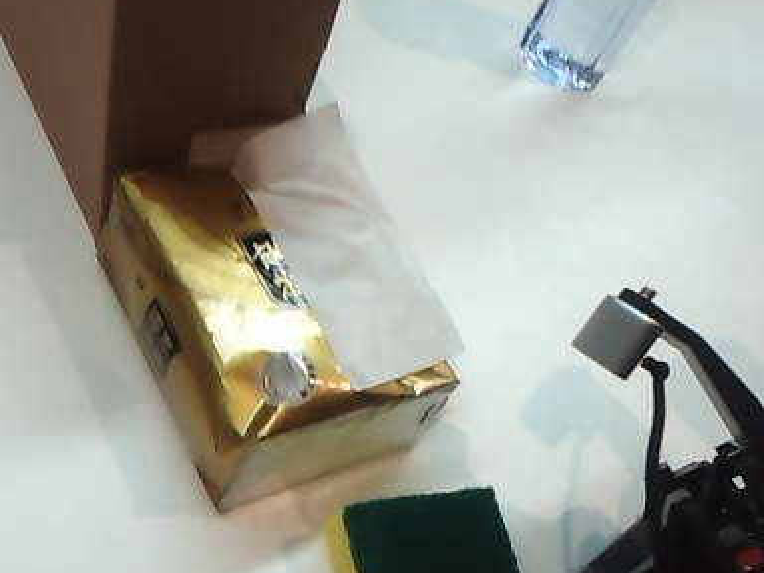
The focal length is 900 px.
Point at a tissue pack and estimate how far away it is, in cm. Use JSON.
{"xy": [267, 414], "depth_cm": 32.8}
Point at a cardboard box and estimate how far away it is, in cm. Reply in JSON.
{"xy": [162, 6], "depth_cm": 31.5}
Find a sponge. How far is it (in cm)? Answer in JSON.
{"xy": [422, 564], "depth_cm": 35.0}
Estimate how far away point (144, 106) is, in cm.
35.0
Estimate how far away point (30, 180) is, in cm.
42.3
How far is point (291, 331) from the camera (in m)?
0.34
